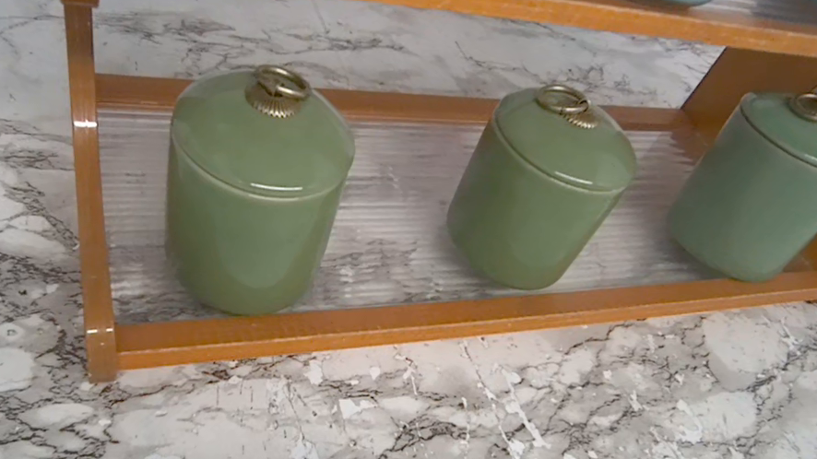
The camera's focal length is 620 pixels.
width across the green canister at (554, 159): 0.070 meters
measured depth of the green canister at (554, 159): 0.287 meters
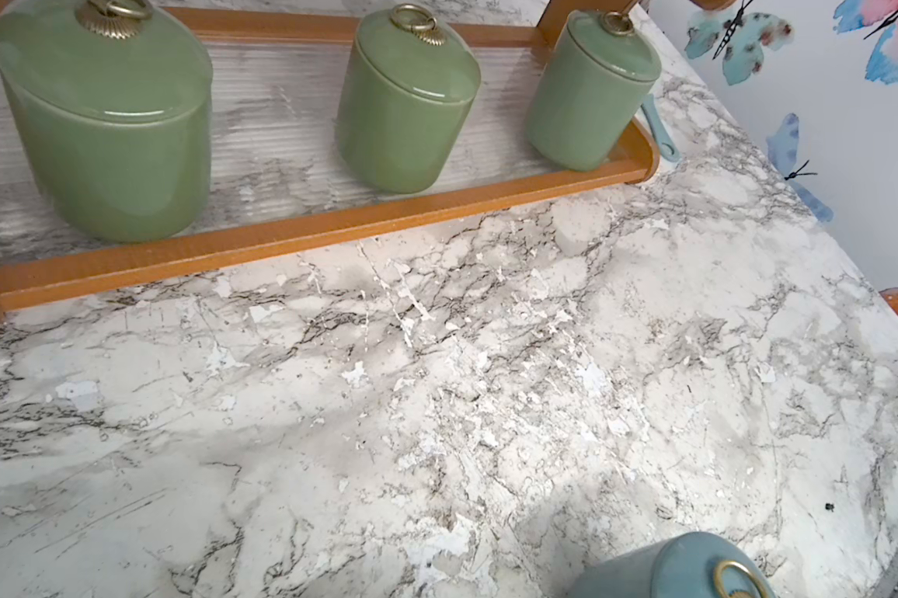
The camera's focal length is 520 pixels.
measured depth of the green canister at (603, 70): 0.367 meters
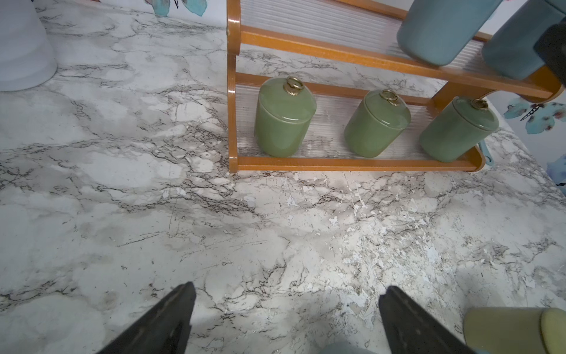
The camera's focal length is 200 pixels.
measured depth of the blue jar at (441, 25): 0.201 meters
